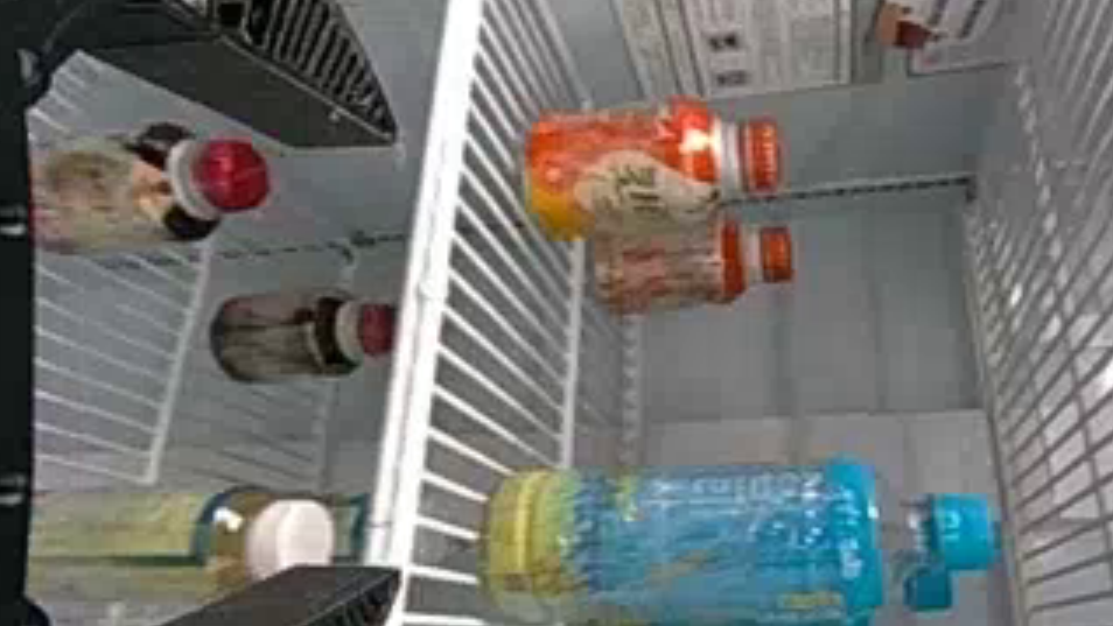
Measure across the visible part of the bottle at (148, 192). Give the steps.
Actual span ≈ 5.7 cm
Edges: (140, 133), (156, 244)
Apparent span = √((156 - 140)² + (244 - 133)²) = 112 px
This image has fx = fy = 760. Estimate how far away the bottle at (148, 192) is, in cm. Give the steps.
Distance from the camera = focal length · actual span / apparent span = 760 · 5.7 / 112 = 38.7 cm
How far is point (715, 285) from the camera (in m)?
0.491
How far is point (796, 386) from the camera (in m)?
0.617
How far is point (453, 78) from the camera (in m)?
0.327
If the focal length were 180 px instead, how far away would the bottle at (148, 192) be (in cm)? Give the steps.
Distance from the camera = focal length · actual span / apparent span = 180 · 5.7 / 112 = 9.2 cm
